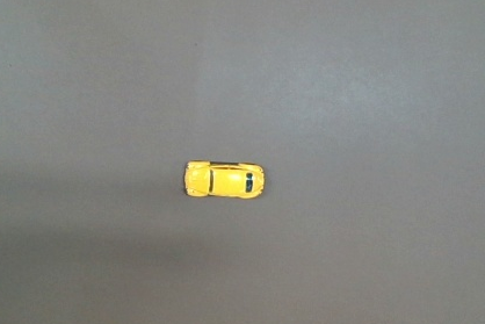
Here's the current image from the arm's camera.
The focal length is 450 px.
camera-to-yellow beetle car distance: 57.9 centimeters
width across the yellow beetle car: 4.4 centimeters
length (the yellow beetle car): 10.6 centimeters
